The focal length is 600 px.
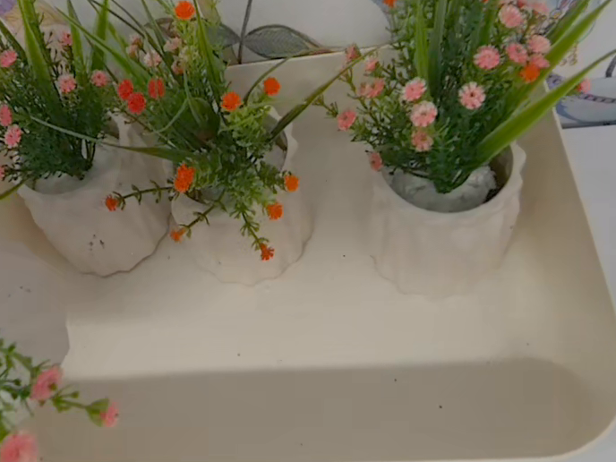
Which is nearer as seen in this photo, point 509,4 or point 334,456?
point 509,4

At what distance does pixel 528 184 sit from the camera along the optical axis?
1.280 feet

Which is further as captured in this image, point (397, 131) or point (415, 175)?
point (415, 175)

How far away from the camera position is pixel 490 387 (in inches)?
14.29

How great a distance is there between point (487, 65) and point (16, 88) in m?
0.234

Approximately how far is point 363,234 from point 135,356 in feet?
0.570

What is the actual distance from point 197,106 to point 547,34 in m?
0.177

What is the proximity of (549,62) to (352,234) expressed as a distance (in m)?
0.170

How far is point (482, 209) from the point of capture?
1.088 ft

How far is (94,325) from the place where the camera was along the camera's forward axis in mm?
404

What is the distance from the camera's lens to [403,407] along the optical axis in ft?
1.182

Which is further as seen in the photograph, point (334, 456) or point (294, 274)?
point (294, 274)

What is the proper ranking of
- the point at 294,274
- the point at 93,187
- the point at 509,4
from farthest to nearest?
1. the point at 294,274
2. the point at 93,187
3. the point at 509,4

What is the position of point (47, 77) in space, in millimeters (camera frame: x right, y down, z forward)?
(-143, -78, 318)

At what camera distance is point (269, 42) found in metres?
0.409

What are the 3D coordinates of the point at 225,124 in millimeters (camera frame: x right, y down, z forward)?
(-42, -48, 295)

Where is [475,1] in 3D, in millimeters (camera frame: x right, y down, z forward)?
(78, -102, 301)

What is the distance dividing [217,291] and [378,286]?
0.357ft

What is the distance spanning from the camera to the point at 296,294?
1.324 ft

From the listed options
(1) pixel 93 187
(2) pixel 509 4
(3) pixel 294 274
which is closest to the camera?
(2) pixel 509 4

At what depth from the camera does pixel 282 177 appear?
0.302 meters

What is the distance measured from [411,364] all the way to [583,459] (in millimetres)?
101

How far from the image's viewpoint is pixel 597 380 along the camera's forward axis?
0.314 m
